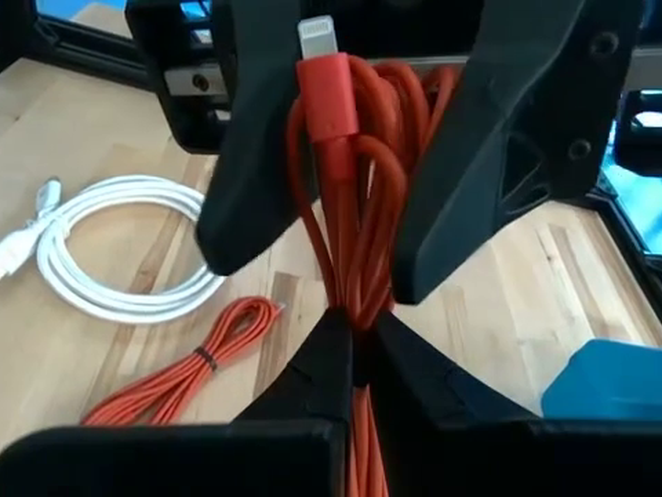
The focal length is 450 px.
What's the depth to the spot at pixel (533, 43) in meters? Number only.
Answer: 0.085
Distance to the spot at pixel (506, 325) exceeds distance to the spot at pixel (570, 374) by how much in meters? Number only.
Answer: 0.073
camera to the spot at pixel (305, 90) distance pls
I need it in meters. Number only.
Answer: 0.083
Check if the spot at pixel (345, 338) is closer to camera than the spot at pixel (66, 37). Return a boolean.
Answer: True
camera to the spot at pixel (448, 214) distance pls
I need it in meters. Number only.
Answer: 0.076
Give an estimate of the distance between the spot at pixel (448, 214) and the spot at pixel (533, 43). I need it in meters. Number only.
Answer: 0.039
